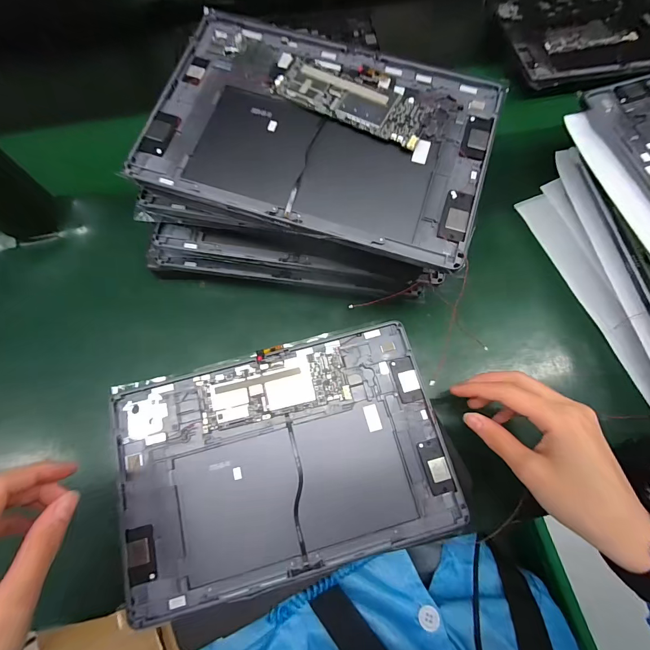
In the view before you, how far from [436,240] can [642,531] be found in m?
0.21

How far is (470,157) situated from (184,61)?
243 mm

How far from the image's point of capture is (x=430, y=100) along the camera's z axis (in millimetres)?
265

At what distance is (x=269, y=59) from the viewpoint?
0.28 m

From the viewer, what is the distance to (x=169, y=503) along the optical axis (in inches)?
10.35

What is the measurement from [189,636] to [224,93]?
405 millimetres

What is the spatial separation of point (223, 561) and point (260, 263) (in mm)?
235

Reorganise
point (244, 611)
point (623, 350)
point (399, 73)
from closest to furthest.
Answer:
point (244, 611) < point (399, 73) < point (623, 350)

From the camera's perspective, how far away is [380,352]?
29.8 centimetres

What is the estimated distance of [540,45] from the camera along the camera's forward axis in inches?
16.68

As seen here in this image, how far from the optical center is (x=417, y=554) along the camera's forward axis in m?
0.39

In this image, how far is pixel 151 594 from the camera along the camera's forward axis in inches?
9.58

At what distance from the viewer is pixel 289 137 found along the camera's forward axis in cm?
26.3

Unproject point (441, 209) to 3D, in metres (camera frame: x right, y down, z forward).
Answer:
(0.084, -0.083, 0.244)

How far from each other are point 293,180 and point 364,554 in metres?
0.28

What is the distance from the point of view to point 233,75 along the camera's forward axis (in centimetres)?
27.4

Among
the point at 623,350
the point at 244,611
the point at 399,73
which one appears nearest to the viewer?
the point at 244,611

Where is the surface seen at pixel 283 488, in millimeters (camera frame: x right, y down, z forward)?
(-33, 129, 266)

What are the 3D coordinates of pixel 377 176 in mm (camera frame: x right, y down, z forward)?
(39, -112, 255)

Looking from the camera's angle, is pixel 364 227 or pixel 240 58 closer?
pixel 364 227

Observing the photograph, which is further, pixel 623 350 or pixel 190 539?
pixel 623 350

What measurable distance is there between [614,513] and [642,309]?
201 millimetres

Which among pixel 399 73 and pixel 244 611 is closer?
pixel 244 611
